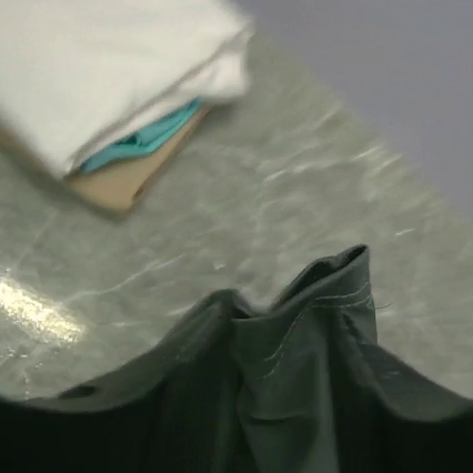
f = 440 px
the cloth at column 71, row 71 horizontal side vs hand: Left.
the cloth at column 71, row 71 distance from viewpoint: 31.5 centimeters.
